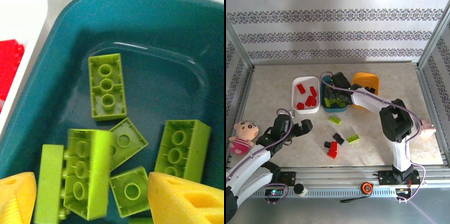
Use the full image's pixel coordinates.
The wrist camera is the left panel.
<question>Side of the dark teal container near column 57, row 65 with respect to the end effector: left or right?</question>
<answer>Easy: left.</answer>
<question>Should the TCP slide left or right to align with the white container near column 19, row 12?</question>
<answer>Pretty sure it's left.</answer>
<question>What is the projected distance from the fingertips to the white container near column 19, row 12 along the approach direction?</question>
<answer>0.185 m ahead.</answer>
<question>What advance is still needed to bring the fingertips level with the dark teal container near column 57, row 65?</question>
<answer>Approximately 0.107 m.</answer>
